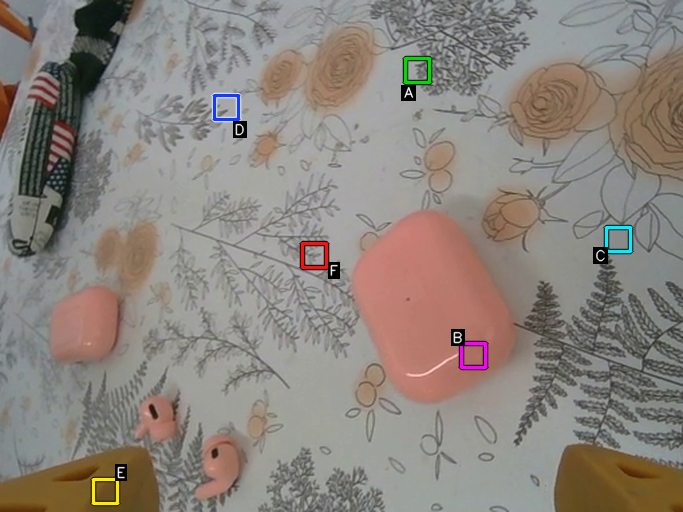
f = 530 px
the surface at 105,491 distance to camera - 0.077 m
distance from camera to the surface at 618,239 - 0.149 m
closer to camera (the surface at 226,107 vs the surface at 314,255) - the surface at 314,255
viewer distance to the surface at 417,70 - 0.213 m
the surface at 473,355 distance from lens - 0.149 m
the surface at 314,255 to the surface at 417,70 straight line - 0.086 m
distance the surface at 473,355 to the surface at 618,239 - 0.053 m
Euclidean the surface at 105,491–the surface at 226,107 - 0.252 m
